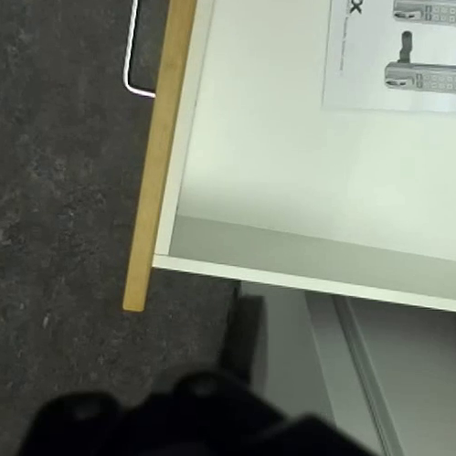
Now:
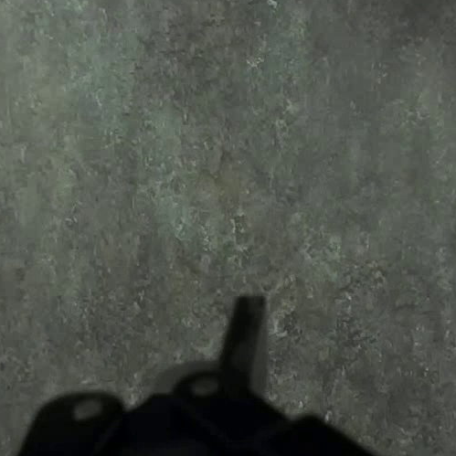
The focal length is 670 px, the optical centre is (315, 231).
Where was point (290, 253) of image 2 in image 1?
[18, 170]
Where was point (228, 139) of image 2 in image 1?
out of view
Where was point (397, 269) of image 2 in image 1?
[117, 193]
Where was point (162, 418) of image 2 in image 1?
on the gripper
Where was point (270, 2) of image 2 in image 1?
out of view
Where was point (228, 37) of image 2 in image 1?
out of view
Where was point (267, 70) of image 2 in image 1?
out of view
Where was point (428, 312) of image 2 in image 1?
hidden
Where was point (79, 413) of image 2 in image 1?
on the gripper
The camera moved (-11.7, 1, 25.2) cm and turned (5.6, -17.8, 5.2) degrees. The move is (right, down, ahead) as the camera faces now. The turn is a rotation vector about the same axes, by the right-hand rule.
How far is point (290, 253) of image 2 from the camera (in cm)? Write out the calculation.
In image 1: (18, 170)
Lens distortion: small
With the camera's turn undone = (18, 170) rotated by (-5.6, 17.8, -5.2) degrees = (243, 254)
Disparity in x = 243 − 290 = -47 px
Pixels from centre = 243 − 315 = -72 px
Depth = (focal length × move right − pixels from centre × move ahead) / disparity = (670 × (-11.7) − (-72) × 25.2) / (-47) = (-7839 − (-1814.4)) / (-47) = -6024.6 / (-47) = 128.2 cm
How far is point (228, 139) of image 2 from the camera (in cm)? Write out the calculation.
In image 1: out of view, so can't triangulate
Estimated depth ≈ 124.1 cm
